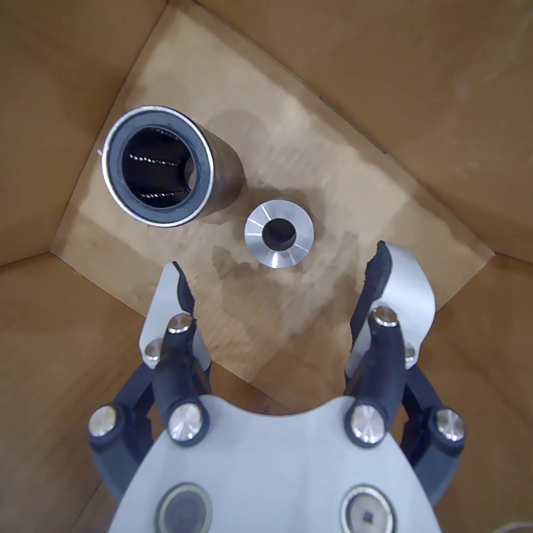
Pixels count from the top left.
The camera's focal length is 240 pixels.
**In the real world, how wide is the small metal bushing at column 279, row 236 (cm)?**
3.7

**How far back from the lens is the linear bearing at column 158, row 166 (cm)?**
13.2

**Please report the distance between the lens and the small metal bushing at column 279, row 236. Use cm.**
13.5

